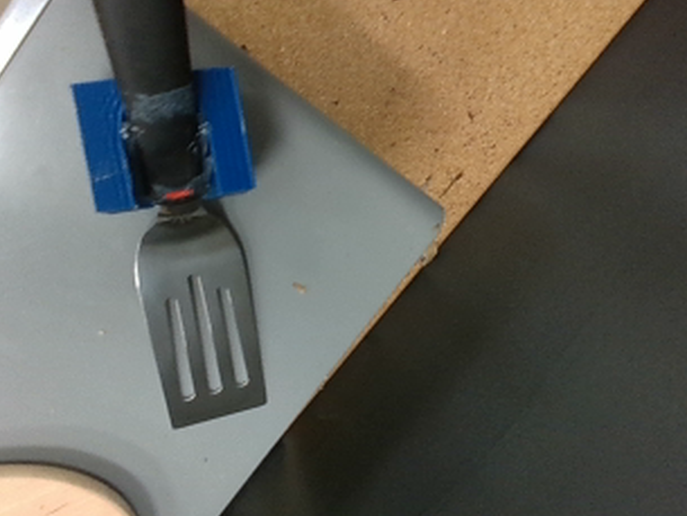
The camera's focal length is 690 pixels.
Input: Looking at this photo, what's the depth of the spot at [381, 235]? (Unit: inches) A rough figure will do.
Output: 12
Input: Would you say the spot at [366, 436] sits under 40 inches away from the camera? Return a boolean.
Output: True
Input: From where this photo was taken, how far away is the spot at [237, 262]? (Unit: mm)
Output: 275
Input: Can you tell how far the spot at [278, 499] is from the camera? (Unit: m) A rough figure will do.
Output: 0.55
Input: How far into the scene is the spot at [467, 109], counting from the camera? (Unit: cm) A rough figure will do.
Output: 55
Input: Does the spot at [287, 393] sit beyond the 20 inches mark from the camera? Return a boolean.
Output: False
